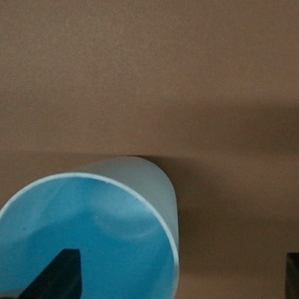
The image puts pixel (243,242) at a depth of 216 millimeters.
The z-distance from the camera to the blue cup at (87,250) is 209 millimeters.
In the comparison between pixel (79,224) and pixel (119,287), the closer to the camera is pixel (119,287).
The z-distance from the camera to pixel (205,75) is 202 millimeters.
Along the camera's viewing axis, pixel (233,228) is 215 millimeters out.
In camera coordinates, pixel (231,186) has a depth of 211 millimeters.
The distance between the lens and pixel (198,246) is 221 millimeters.
